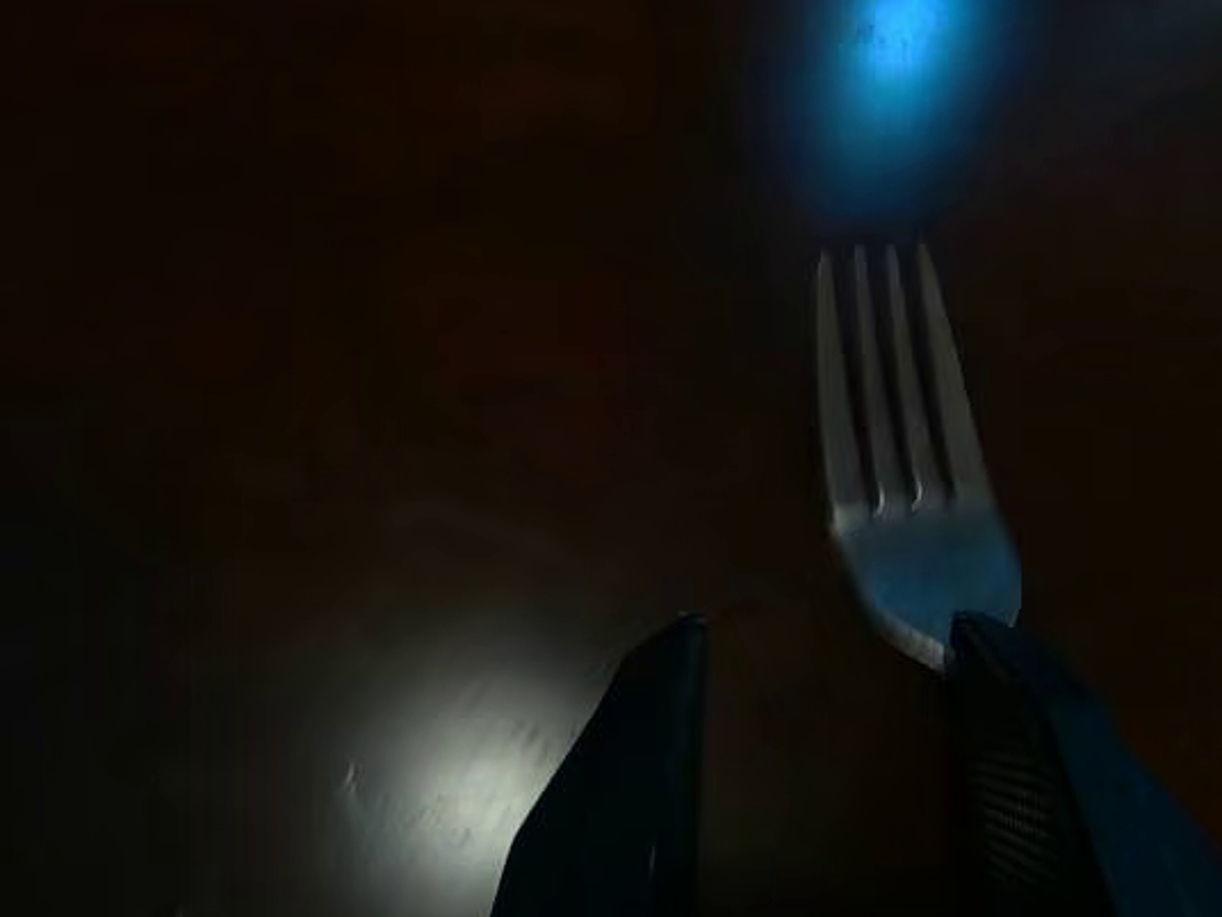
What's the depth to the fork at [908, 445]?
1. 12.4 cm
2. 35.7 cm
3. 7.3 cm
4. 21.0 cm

1

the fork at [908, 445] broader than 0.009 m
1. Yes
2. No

1

